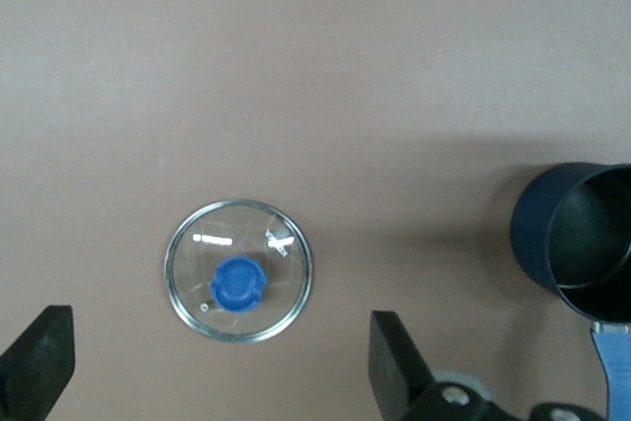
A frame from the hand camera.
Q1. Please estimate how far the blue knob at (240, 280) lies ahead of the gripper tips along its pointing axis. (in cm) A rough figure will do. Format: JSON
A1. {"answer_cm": 36}

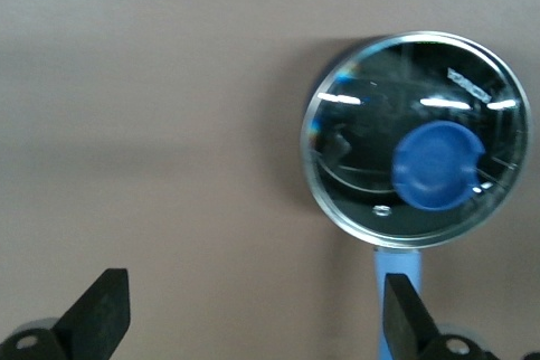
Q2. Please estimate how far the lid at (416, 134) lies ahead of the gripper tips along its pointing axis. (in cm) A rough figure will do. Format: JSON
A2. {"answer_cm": 12}

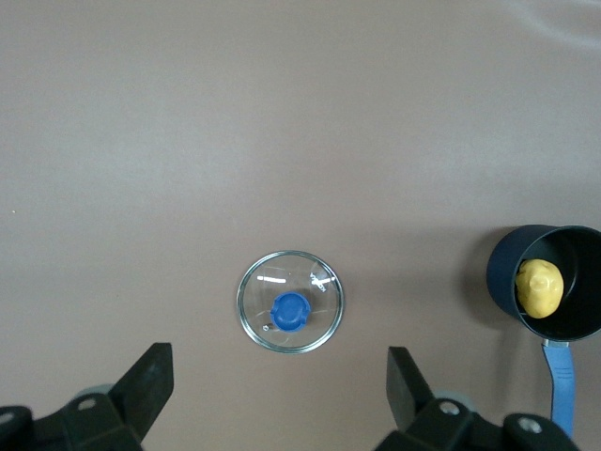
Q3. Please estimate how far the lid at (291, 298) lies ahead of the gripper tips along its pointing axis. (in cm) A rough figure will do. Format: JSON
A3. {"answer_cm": 37}

